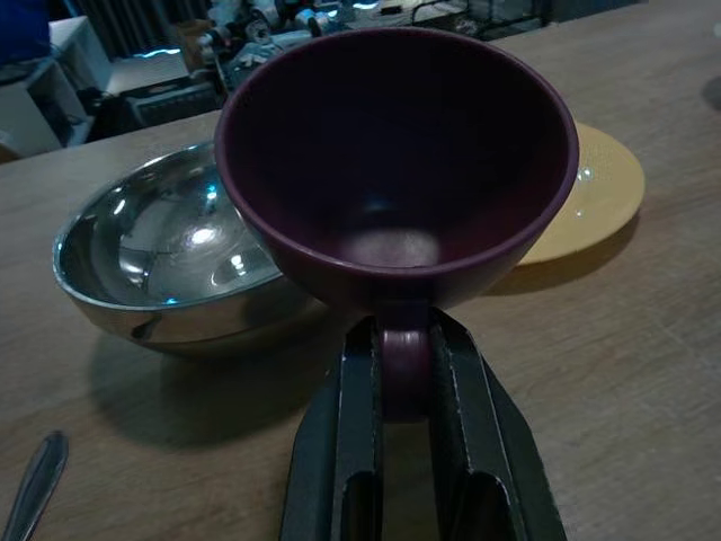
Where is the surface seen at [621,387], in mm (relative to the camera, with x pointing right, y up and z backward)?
(104, -47, -186)

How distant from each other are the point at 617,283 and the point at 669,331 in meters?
0.036

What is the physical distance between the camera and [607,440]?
170mm

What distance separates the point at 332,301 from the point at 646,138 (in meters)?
0.335

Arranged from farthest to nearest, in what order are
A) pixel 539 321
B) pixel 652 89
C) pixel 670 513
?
pixel 652 89 > pixel 539 321 > pixel 670 513

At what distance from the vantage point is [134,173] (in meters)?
0.256

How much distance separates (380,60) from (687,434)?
0.168 m

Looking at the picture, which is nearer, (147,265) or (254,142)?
(254,142)

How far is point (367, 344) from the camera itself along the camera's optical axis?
0.292 ft

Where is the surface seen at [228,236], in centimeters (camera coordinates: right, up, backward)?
(-7.7, 1.9, -25.9)

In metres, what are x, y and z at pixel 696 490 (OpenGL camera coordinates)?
(0.109, -0.073, -0.153)

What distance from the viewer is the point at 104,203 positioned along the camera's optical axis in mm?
242

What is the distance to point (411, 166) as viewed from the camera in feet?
0.505

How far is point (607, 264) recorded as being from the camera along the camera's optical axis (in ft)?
0.800

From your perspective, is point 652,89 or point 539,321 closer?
point 539,321

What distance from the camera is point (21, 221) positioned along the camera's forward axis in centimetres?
39.0

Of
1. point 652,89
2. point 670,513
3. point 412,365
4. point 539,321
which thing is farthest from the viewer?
point 652,89

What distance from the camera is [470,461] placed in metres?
0.065

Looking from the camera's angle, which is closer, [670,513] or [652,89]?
[670,513]

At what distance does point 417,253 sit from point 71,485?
17.1 centimetres

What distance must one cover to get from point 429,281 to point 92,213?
0.213 meters

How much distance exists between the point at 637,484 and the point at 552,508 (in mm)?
120

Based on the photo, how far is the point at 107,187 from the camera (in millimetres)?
246
